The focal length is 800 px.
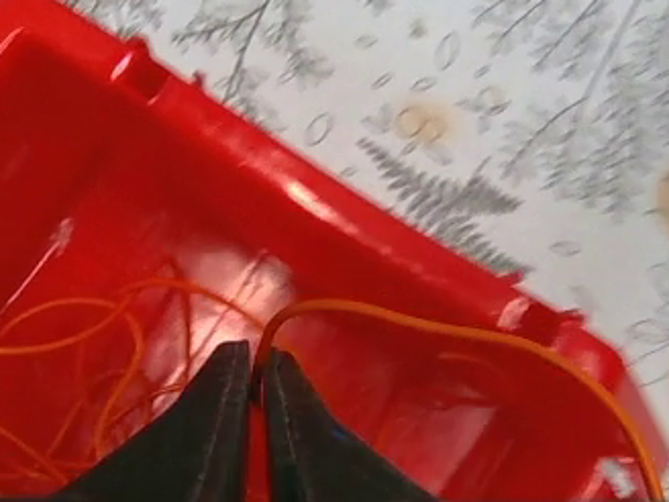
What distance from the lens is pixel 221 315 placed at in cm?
22.2

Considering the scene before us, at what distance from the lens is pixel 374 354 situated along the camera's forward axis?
8.76 inches

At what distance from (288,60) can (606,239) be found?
10.6 cm

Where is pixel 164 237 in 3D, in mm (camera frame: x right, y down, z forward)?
(-48, -4, 222)

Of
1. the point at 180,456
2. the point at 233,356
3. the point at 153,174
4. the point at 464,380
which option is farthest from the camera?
the point at 464,380

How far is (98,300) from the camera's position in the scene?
21.8 centimetres

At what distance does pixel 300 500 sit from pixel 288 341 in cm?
14.4

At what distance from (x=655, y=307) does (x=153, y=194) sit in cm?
14.5

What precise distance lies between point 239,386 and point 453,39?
0.15 m

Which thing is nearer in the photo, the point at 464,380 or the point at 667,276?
the point at 464,380

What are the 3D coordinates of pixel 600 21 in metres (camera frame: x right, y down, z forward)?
(0.079, -0.068, 0.247)

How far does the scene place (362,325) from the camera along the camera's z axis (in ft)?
0.70

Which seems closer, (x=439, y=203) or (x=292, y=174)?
(x=292, y=174)

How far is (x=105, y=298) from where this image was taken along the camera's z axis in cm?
21.9

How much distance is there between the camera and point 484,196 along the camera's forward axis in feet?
0.78

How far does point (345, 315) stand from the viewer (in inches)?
8.47

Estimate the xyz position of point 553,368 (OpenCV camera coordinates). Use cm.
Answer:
(4.2, 2.3, 15.7)

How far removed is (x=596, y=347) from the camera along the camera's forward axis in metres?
0.15

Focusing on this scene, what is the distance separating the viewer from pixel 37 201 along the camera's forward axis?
0.20 metres

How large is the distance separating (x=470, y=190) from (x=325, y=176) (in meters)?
0.09

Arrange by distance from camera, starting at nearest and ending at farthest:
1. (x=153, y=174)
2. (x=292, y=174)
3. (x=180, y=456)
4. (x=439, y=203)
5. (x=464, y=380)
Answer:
(x=180, y=456)
(x=292, y=174)
(x=153, y=174)
(x=464, y=380)
(x=439, y=203)

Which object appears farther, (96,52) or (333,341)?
(333,341)

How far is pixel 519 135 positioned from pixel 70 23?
13.7 cm
